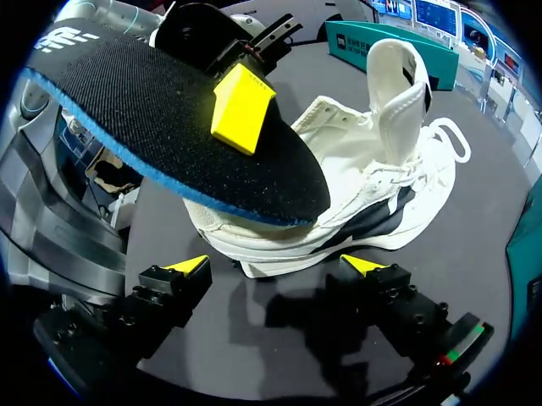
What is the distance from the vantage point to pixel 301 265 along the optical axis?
0.16 metres

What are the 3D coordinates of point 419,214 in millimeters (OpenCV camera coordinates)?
(136, 18, 125)

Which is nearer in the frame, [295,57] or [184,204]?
[184,204]

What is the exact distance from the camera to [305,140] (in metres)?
0.14

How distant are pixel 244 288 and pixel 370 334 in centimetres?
14.2

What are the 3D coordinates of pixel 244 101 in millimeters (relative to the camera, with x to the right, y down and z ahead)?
(-13, -41, 71)

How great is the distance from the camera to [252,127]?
7.2 cm

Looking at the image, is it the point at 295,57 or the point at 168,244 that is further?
the point at 295,57

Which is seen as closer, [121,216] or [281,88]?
[281,88]

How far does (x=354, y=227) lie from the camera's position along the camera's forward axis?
11.0cm

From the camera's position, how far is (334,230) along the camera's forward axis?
0.10 m

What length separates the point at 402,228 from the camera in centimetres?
13.0

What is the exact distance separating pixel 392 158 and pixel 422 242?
0.427 ft

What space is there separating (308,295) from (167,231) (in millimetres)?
220

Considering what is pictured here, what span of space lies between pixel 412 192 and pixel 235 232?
14.2 cm

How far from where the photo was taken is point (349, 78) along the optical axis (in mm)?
356

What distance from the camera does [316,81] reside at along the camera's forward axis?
1.220 ft
